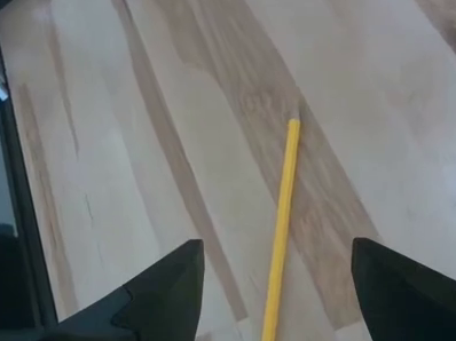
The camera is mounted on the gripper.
From the tips of the fingers, how far is it to the pencil located at (277, 243)? Don't use digits.
Answer:
one hundred fourteen millimetres
